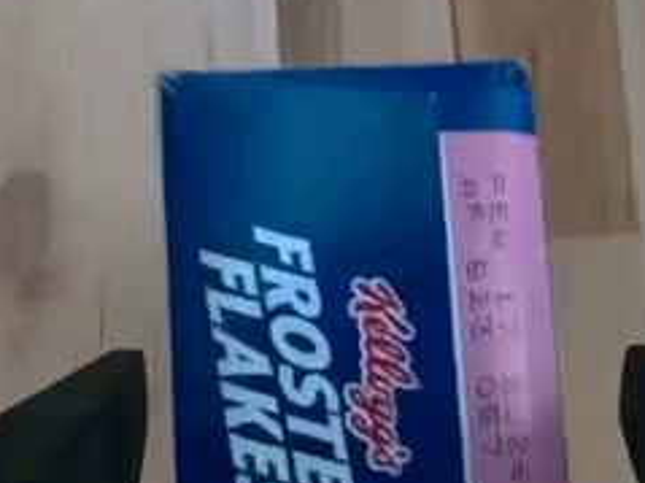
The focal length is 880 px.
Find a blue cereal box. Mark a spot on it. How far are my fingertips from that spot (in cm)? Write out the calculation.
Where the fingertips would meet: at (396, 385), depth ≈ 10.9 cm
Blue cereal box: at (368, 424), depth ≈ 8.7 cm
Forward = object depth - fingertip depth = 8.7 - 10.9 = -2.2 cm
Right of the fingertips ≈ -0.5 cm
Down from the fingertips ≈ 0.0 cm
Distance = √(forward² + right² + down²) = √((-2.2)² + (-0.5)² + 0.0²) = 2.3 cm
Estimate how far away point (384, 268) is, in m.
0.089
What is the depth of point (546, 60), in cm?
22.5
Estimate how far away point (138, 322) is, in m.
0.212
